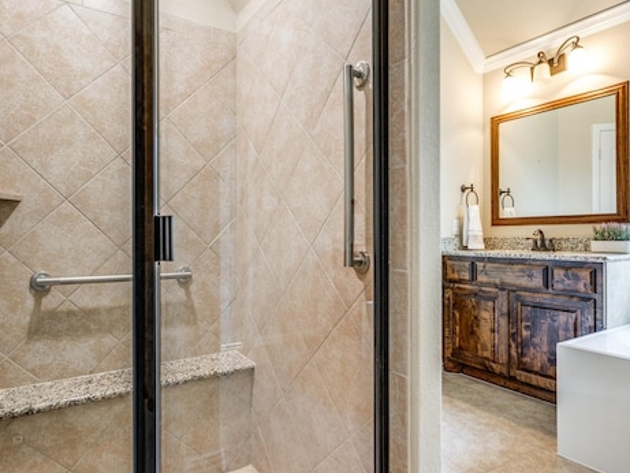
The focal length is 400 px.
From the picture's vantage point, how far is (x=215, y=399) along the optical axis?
1.38 m

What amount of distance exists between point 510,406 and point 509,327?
19.0 inches

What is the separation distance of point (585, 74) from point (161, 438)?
345 cm

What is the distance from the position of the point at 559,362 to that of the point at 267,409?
145 centimetres

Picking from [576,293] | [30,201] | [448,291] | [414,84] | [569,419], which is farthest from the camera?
[448,291]

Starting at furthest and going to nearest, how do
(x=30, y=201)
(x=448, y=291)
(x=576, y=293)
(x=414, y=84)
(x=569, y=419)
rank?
(x=448, y=291) → (x=576, y=293) → (x=569, y=419) → (x=30, y=201) → (x=414, y=84)

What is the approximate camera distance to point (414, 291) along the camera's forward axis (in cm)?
105

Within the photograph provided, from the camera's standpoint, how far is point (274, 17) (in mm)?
1424

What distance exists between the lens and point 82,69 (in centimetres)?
135

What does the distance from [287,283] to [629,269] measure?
7.43 feet

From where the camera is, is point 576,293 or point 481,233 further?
point 481,233

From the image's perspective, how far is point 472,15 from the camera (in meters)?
3.28

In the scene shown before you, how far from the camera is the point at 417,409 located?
1041 millimetres

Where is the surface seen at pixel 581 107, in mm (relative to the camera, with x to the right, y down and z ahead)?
(1885, -921, 3000)

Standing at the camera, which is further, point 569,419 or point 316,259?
point 569,419

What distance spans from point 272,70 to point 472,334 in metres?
2.37

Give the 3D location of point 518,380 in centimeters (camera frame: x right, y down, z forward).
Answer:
(129, 92, 269)

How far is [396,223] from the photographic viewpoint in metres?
1.09

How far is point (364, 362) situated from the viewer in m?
1.17

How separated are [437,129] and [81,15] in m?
1.28

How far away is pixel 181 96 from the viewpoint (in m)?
1.29

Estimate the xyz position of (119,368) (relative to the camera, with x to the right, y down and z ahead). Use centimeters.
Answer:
(-69, 46, 136)

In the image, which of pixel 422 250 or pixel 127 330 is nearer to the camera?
pixel 422 250
